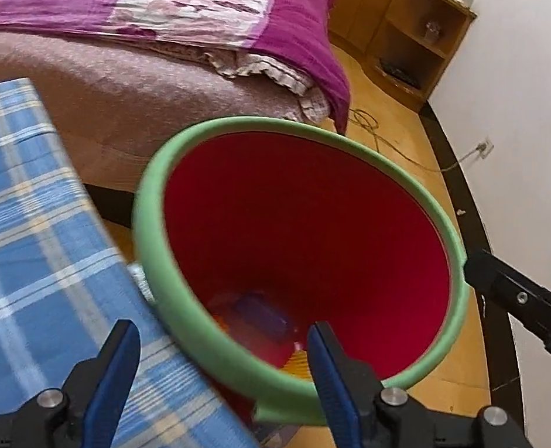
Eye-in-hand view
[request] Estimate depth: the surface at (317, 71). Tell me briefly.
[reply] The surface at (317, 71) lies at roughly 59.3 centimeters from the camera.
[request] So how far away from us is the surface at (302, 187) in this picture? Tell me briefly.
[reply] Measured from the camera, the surface at (302, 187) is 35.9 centimeters away.
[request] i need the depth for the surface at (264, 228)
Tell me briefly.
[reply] Relative to the camera, the surface at (264, 228) sits at a depth of 39.0 centimeters.
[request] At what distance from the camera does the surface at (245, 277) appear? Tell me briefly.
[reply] The surface at (245, 277) is at a depth of 43.9 centimeters.
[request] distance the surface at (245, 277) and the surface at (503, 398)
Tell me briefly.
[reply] The 3D distance between the surface at (245, 277) and the surface at (503, 398) comes to 99.8 centimeters.
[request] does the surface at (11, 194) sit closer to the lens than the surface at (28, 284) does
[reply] no
